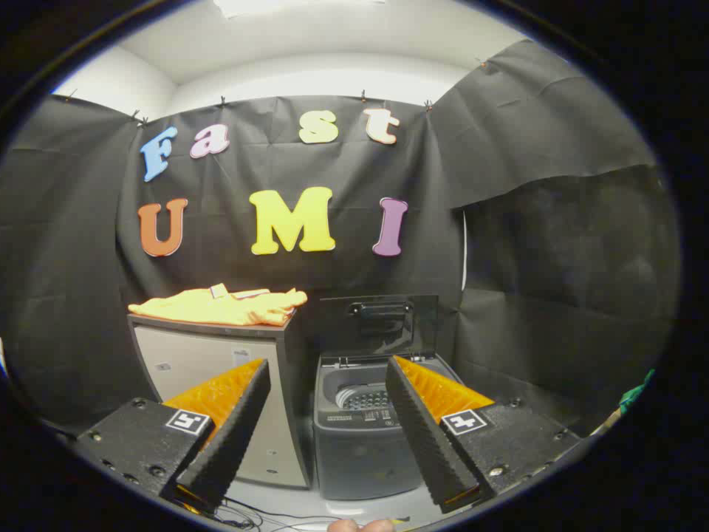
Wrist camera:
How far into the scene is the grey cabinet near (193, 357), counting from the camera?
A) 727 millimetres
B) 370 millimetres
B) 370 millimetres
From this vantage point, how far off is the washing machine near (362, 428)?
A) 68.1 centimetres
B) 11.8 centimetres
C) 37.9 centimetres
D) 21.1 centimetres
C) 37.9 centimetres
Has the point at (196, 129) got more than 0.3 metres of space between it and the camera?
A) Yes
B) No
A) Yes
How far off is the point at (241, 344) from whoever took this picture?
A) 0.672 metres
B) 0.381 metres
B) 0.381 metres
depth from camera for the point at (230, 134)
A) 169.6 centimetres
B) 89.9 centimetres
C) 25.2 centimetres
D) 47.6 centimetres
B) 89.9 centimetres
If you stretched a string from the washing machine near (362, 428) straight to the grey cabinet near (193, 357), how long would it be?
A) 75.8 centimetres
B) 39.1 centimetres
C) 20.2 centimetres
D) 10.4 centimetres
B) 39.1 centimetres
